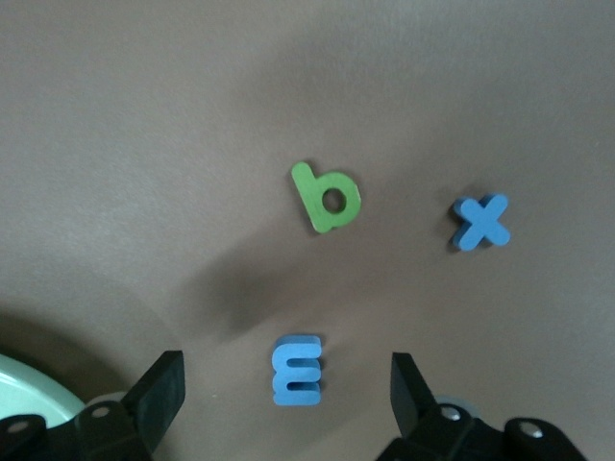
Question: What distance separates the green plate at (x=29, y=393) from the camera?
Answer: ~15.4 centimetres

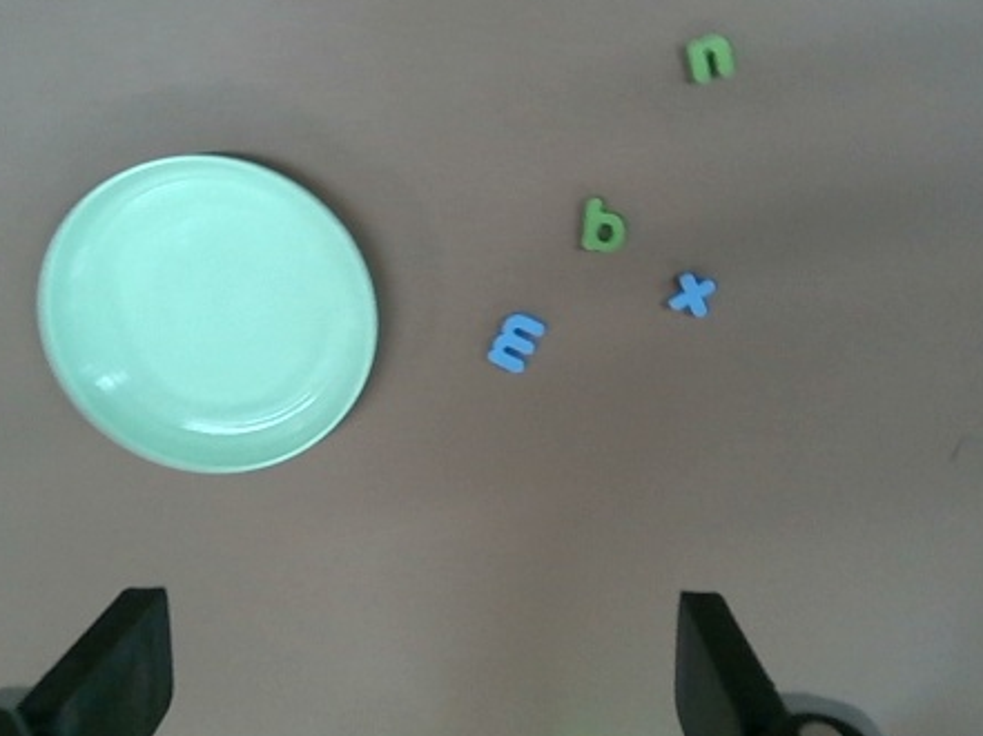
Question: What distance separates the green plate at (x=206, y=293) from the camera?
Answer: ~53.4 centimetres

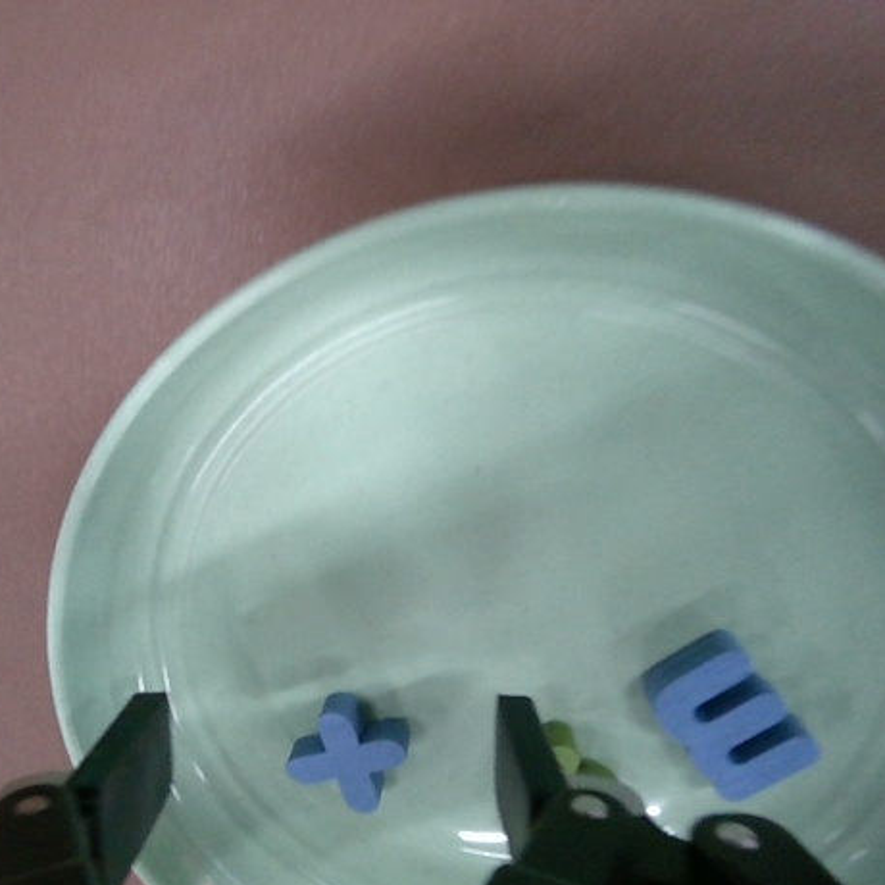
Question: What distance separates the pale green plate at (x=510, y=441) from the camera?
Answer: ~15.1 centimetres

